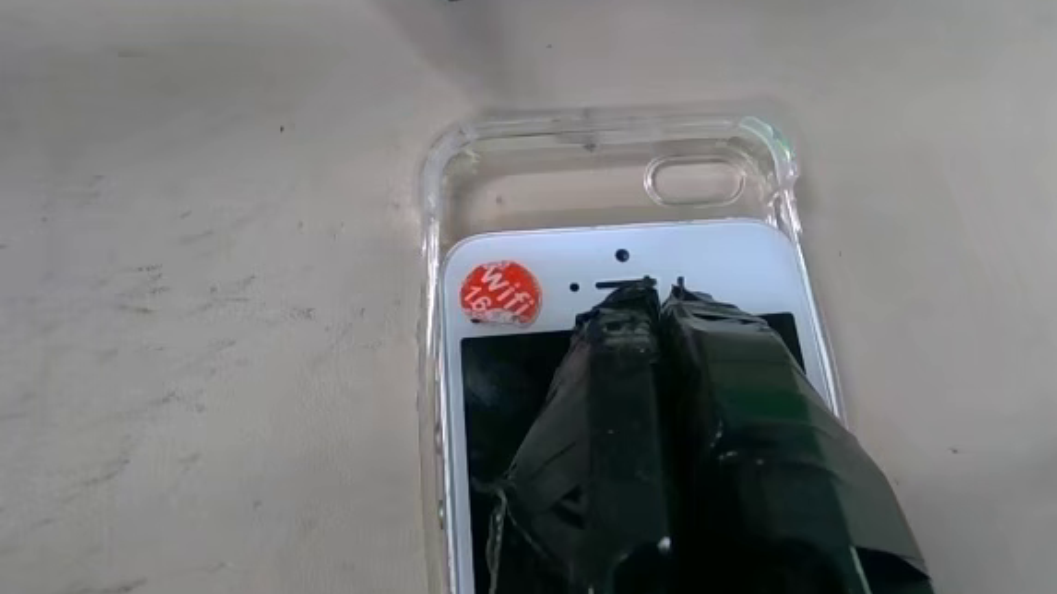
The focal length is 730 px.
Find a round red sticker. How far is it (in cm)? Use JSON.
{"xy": [498, 294], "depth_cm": 10.3}
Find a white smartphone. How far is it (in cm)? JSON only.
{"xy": [740, 266], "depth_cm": 10.9}
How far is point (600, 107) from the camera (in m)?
0.12
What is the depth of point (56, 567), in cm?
9.1
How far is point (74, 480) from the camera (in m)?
0.09
